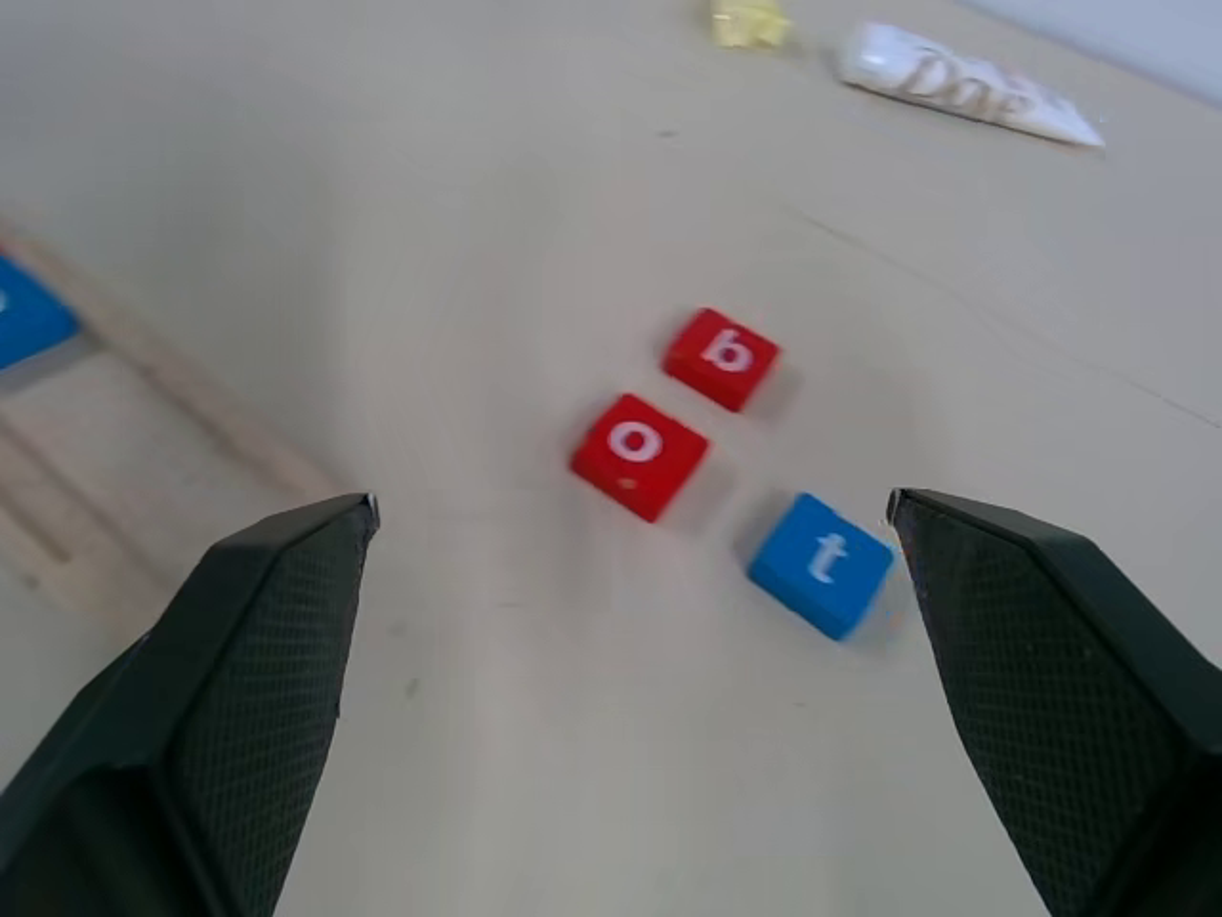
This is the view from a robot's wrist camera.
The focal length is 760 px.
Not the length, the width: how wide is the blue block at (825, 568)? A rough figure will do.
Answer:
roughly 3 centimetres
